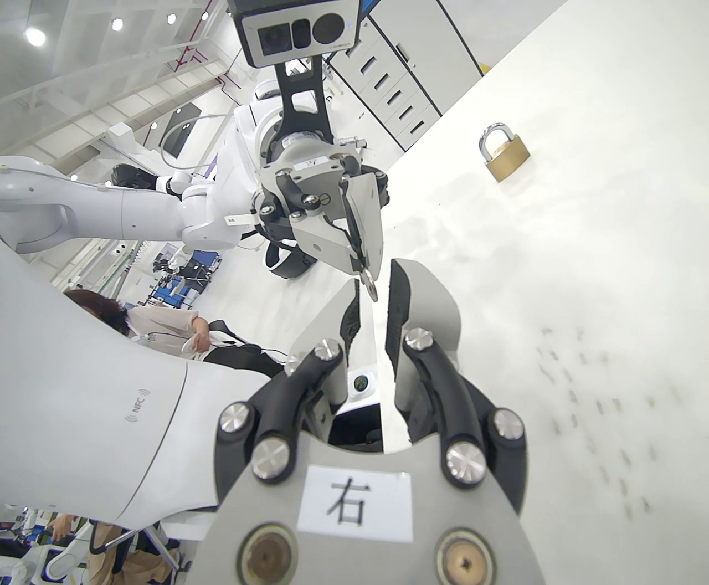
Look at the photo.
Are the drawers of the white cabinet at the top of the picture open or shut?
Shut
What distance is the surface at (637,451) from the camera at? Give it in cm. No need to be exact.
14
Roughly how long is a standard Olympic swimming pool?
50 metres
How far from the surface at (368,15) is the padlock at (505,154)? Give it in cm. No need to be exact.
176
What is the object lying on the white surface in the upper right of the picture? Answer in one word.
Padlock
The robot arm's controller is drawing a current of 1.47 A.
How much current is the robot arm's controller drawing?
1.47 A
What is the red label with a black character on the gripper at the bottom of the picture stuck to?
The label is white, not red; it's on the gripper's grey body
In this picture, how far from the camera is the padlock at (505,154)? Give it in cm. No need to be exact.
30
